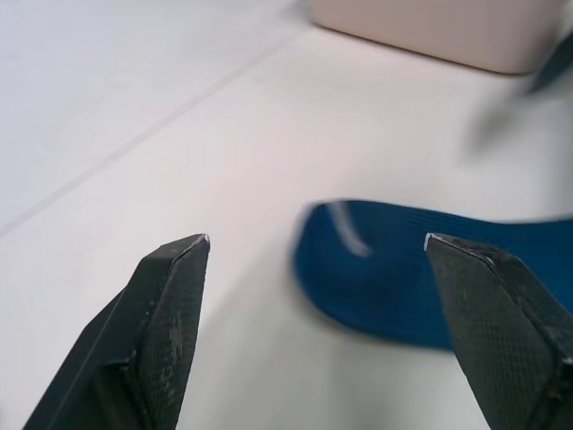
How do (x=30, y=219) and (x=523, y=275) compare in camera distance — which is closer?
(x=523, y=275)

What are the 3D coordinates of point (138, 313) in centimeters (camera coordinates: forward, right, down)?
(6.3, -2.5, 1.7)

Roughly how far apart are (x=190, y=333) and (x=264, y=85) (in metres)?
0.28

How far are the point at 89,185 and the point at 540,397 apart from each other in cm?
26.9

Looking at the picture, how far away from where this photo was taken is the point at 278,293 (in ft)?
0.58

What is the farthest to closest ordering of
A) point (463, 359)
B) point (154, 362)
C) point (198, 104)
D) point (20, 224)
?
point (198, 104) > point (20, 224) > point (463, 359) > point (154, 362)

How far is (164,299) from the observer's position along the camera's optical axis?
6.7 centimetres

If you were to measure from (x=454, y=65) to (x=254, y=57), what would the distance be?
188 mm

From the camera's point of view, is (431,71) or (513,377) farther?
(431,71)

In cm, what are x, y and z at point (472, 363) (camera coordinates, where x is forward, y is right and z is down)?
(7.9, 4.0, 3.2)

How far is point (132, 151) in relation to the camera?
278mm

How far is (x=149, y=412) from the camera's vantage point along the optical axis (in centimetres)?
6.1

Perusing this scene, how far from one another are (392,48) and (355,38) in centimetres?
4.2

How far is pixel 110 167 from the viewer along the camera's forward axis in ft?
0.88

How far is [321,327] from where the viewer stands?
16.2 centimetres

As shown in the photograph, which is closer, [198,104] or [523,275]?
[523,275]

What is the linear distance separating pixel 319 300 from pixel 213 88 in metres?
0.24

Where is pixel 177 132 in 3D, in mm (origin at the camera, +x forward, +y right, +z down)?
(290, -85, -65)

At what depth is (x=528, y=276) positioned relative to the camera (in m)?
0.07

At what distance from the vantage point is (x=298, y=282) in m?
0.18

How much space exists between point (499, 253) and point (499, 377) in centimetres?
2.4

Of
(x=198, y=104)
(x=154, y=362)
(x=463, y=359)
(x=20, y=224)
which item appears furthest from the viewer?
(x=198, y=104)

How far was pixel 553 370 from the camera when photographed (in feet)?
0.19
